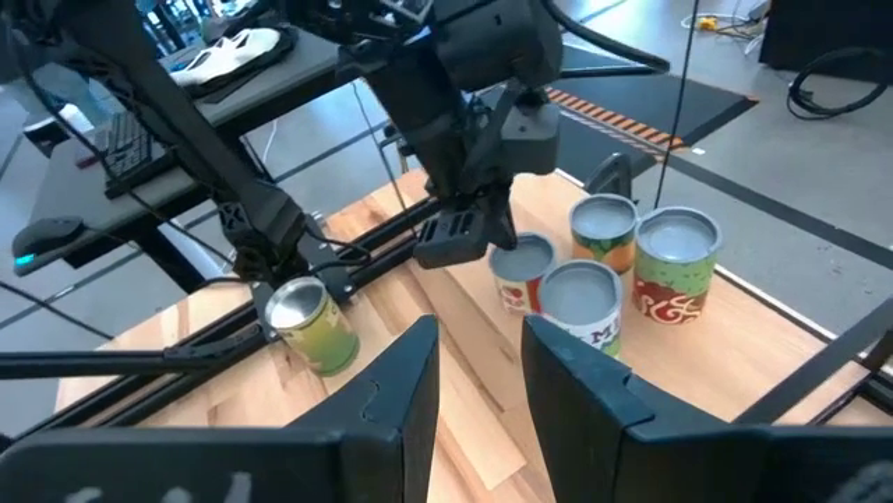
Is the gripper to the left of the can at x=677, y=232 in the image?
yes
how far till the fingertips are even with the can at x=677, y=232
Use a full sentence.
Projected onto the approach axis, the distance from the fingertips to the can at x=677, y=232 comes to 0.264 metres.
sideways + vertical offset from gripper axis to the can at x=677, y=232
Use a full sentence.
The in-plane displacement from the gripper axis to the can at x=677, y=232 amounts to 0.185 metres to the right and 0.059 metres down.
